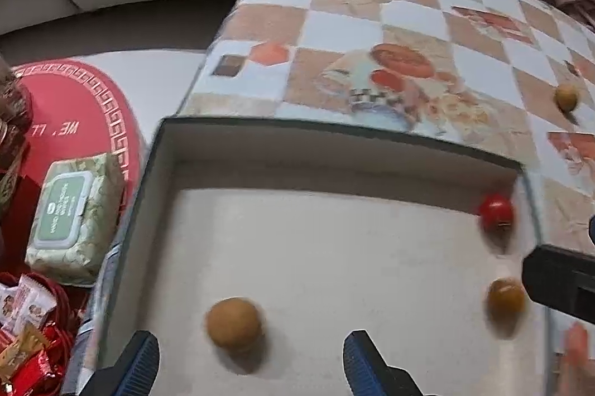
- Robot gripper fingers open to 1.4 centimetres: is the round brown fruit near (x=235, y=324) narrow enough to fit between them?
Options: Yes | No
- No
- To place the shallow dark-rimmed tray near (x=320, y=133) at the round brown fruit near (x=235, y=324), would a person move it down or up in the picture?
Options: down | up
- down
